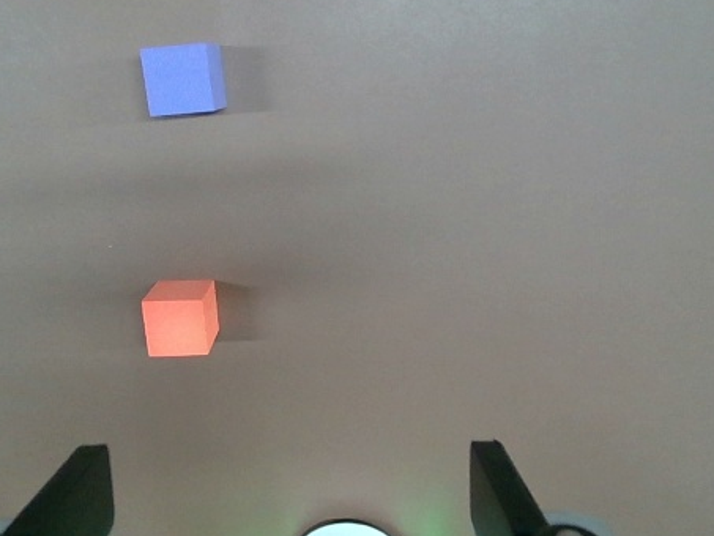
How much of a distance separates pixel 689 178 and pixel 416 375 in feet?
1.137

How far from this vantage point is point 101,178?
615 mm

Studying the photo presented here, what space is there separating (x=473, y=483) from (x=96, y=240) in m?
0.564

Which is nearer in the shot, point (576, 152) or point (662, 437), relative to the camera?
point (576, 152)

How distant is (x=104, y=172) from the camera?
612mm

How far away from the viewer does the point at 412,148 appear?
60.7 centimetres

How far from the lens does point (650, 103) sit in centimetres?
59.3

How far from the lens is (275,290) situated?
65.5 centimetres

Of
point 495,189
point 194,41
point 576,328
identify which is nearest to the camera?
point 194,41

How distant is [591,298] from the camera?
65.9 cm

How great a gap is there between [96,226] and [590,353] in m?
0.548

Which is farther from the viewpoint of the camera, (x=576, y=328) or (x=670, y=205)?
(x=576, y=328)

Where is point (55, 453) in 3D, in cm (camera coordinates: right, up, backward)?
(-35.8, -22.0, -72.0)

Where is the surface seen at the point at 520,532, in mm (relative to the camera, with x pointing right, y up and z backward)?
(31, -49, -118)

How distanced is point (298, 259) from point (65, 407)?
0.330 metres

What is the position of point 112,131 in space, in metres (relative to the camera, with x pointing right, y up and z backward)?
(-0.247, 0.138, -0.599)

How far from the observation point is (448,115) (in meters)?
0.596

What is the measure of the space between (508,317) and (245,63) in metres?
0.379

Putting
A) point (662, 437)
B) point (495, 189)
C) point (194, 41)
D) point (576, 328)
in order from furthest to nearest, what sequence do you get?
point (662, 437), point (576, 328), point (495, 189), point (194, 41)

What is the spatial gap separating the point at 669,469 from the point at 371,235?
444 millimetres

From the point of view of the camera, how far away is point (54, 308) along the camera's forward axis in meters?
0.661

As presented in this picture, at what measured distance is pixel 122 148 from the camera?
23.83 inches

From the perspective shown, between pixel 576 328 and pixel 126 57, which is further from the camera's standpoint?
pixel 576 328
